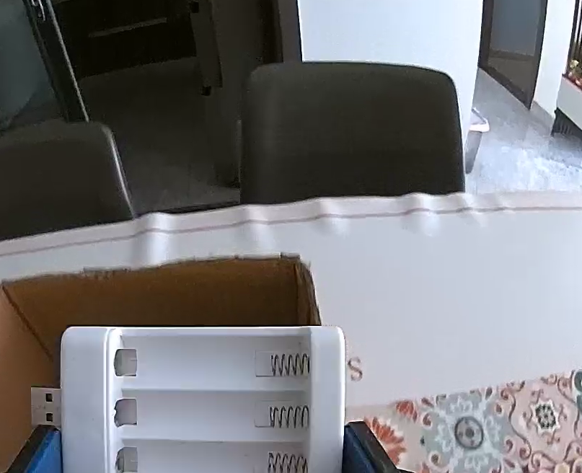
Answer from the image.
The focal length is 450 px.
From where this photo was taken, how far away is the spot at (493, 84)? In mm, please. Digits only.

2936

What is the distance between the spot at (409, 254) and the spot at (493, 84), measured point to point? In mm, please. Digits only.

3027

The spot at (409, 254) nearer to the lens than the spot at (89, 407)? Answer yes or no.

no

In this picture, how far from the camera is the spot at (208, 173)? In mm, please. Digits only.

1926

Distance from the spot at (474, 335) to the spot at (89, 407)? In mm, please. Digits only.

419

